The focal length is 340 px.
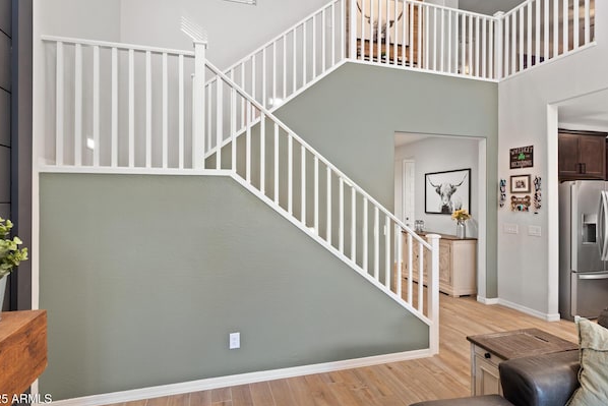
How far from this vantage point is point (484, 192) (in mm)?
4730

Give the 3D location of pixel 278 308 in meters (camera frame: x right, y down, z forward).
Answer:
(-0.21, 0.85, 2.74)

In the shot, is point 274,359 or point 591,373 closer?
point 591,373

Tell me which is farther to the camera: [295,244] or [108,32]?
[108,32]

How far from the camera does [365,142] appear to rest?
13.7ft

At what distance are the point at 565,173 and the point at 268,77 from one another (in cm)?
430

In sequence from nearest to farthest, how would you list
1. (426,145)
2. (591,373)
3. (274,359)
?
1. (591,373)
2. (274,359)
3. (426,145)

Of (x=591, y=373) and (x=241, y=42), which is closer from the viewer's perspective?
(x=591, y=373)

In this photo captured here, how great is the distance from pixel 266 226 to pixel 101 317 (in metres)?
1.33

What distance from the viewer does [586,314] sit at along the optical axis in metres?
4.08

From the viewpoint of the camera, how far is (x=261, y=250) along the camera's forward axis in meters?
2.69

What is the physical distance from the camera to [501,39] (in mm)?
4728

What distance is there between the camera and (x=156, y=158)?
426cm

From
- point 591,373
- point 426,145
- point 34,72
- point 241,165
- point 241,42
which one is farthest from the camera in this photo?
point 426,145

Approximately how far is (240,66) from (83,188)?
115 inches

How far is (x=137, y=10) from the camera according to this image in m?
4.37

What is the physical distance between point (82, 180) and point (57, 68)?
2.53ft

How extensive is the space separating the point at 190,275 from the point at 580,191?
4.45 meters

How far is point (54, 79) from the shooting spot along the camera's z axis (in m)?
2.50

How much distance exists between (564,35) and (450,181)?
267cm

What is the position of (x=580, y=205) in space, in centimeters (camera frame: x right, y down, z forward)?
(329, 2, 402)

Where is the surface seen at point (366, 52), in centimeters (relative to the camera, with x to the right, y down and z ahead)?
(95, -230, 514)

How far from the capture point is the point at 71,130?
2.97m
